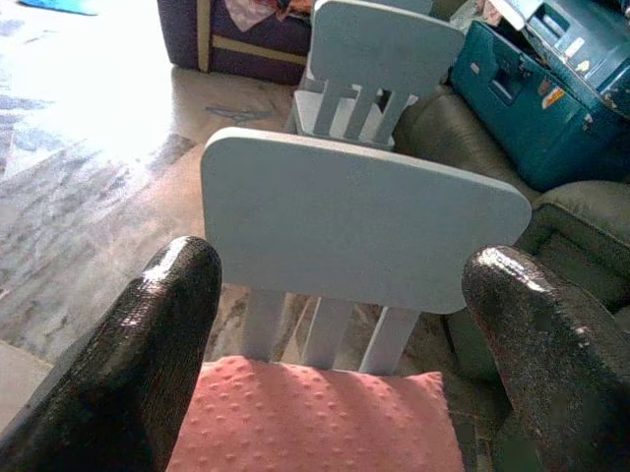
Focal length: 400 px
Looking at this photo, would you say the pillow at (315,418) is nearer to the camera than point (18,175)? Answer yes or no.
Yes.
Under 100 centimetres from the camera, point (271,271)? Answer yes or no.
Yes.
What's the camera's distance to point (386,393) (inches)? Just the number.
21.3
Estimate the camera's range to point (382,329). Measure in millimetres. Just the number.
564
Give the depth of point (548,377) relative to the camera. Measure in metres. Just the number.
0.070
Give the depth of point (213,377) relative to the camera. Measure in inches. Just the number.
20.0
